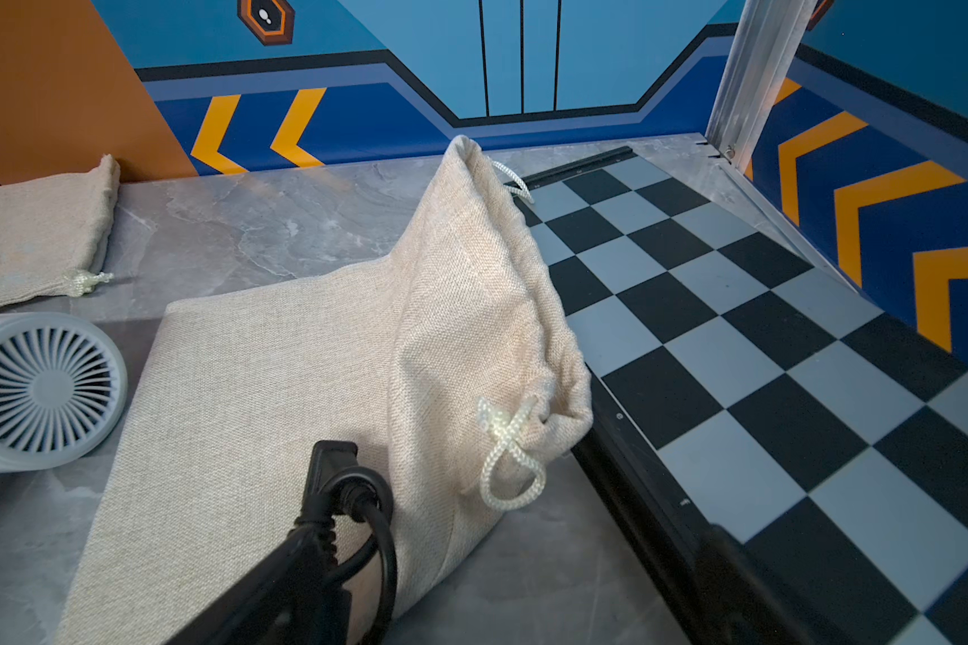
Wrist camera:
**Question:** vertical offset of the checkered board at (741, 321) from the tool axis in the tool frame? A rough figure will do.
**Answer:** 0.01 m up

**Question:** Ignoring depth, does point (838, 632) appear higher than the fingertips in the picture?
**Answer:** Nope

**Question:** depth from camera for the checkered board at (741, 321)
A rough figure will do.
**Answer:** 0.18 m

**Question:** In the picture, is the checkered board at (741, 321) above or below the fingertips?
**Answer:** Above

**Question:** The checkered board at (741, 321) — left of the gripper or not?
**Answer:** Nope

